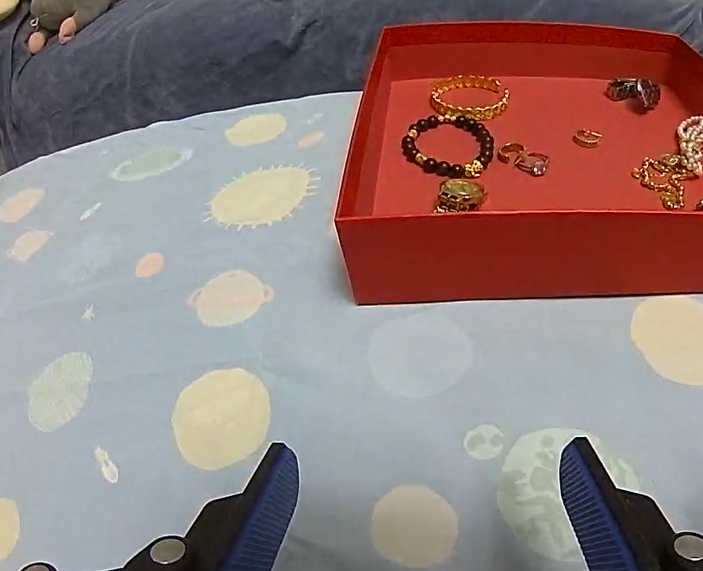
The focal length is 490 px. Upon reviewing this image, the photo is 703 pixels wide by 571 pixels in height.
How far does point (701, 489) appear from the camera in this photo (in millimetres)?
133

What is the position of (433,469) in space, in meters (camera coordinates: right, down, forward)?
(0.028, 0.064, 0.163)

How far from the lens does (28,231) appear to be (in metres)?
0.327

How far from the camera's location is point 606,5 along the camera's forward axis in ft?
2.075

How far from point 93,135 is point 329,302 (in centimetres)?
91.0

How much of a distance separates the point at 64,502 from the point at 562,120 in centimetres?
36.3

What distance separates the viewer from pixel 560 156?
0.277 meters

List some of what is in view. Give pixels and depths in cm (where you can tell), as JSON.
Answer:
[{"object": "dark bead bracelet", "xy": [447, 146]}, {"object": "watch", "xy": [461, 195], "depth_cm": 23.6}, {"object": "shallow red box", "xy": [589, 261], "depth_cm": 18.6}, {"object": "blue planet-print cloth", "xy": [190, 365], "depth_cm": 21.4}, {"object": "gold chain", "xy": [664, 174]}, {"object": "pearl bracelet", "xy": [693, 134]}]

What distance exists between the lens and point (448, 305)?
0.212m

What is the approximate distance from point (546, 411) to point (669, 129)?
24.7cm

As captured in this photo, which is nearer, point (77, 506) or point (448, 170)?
point (77, 506)

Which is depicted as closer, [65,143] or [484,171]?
[484,171]

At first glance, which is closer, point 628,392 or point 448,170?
point 628,392

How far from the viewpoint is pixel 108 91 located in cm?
83.7

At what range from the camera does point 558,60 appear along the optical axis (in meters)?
0.337

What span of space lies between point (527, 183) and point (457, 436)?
0.158m

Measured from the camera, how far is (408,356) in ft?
0.649

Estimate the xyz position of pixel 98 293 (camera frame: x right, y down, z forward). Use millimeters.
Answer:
(-148, 1, 262)
